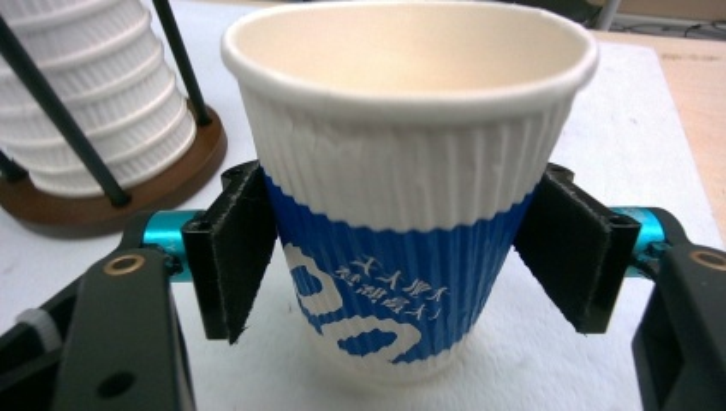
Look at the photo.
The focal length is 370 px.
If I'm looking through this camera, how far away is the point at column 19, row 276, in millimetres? ~151 mm
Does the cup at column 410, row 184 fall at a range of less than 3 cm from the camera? no
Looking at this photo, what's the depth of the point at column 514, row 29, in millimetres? ~82 mm
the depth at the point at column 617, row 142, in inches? ~7.7 in
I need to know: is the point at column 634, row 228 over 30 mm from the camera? yes
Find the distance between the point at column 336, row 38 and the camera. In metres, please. ~0.091 m
